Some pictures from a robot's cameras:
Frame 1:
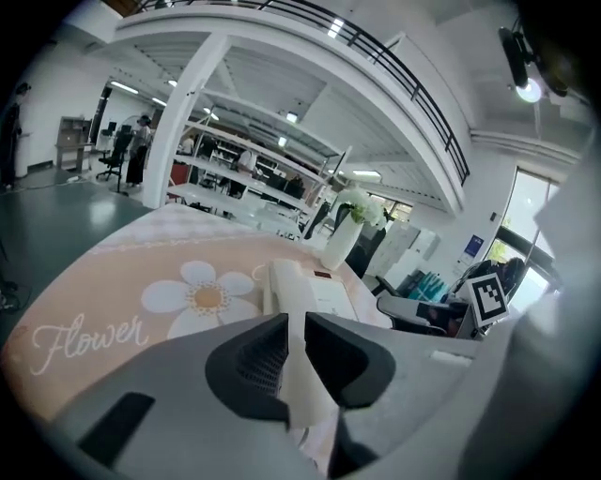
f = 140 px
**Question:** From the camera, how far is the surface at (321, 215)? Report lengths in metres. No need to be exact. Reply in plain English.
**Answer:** About 2.8 metres.

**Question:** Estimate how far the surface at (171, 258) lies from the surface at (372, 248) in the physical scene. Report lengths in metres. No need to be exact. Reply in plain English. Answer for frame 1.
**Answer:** They're about 1.3 metres apart.

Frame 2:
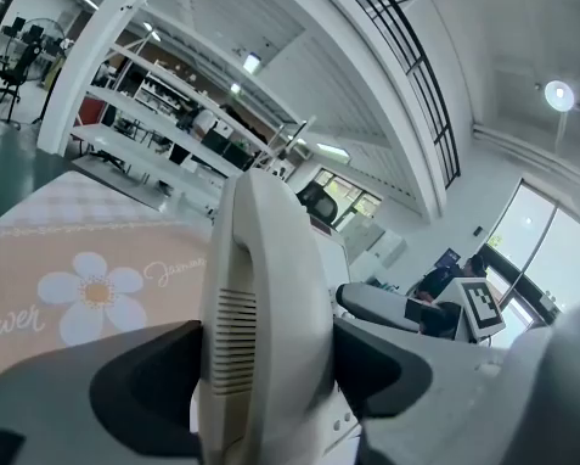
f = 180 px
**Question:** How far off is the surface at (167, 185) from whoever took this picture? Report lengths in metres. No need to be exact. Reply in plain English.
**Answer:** About 2.3 metres.

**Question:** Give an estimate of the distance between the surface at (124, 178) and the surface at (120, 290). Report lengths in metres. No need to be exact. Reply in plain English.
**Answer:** Straight line: 2.4 metres.

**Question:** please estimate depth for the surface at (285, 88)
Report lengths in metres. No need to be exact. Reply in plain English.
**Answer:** Estimated at 3.2 metres.

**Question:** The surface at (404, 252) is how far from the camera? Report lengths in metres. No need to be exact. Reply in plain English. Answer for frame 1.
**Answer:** I'd say 2.8 metres.

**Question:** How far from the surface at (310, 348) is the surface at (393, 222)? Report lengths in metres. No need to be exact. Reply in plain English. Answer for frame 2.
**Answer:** It's about 4.1 metres.

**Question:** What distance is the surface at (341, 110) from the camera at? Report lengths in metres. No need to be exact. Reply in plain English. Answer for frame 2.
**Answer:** I'd estimate 2.8 metres.

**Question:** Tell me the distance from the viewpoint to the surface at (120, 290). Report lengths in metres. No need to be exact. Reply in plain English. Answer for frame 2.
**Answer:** I'd estimate 0.2 metres.

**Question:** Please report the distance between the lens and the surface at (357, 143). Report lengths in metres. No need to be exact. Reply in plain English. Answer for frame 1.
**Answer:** The depth is 2.8 metres.

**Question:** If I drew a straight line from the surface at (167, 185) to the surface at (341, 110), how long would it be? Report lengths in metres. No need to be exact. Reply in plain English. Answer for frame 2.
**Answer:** Approximately 3.1 metres.

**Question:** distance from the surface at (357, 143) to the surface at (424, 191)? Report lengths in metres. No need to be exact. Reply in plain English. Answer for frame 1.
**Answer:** Estimated: 2.1 metres.

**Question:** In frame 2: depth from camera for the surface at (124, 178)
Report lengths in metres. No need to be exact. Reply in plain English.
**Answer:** Looks like 1.7 metres.

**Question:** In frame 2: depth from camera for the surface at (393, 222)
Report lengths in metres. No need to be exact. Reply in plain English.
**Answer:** The camera is 3.6 metres from the surface at (393, 222).

